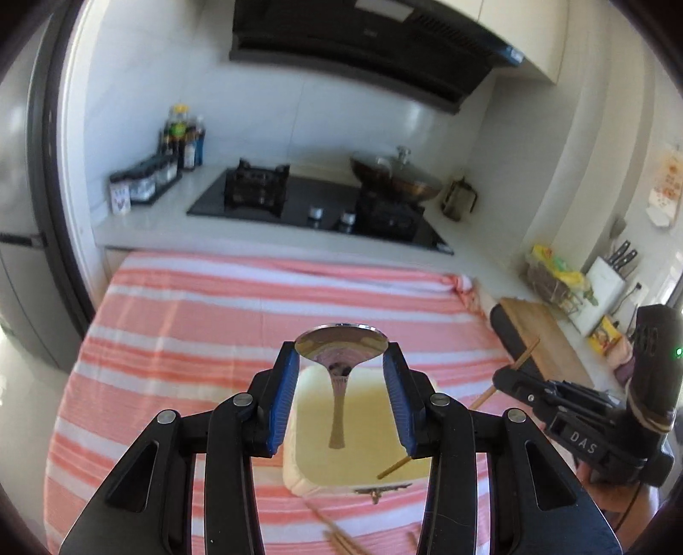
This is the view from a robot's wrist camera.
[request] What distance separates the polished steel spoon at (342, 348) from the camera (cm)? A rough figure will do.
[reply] Somewhere near 12 centimeters.
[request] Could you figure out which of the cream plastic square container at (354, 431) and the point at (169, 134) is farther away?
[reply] I'd go with the point at (169, 134).
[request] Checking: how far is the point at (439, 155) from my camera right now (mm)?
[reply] It's roughly 1013 millimeters from the lens.
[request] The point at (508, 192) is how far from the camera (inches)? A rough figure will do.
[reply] Looks like 32 inches.
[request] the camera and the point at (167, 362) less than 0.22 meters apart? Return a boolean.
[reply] False
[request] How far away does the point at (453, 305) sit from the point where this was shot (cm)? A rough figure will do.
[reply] 62 centimeters, roughly.
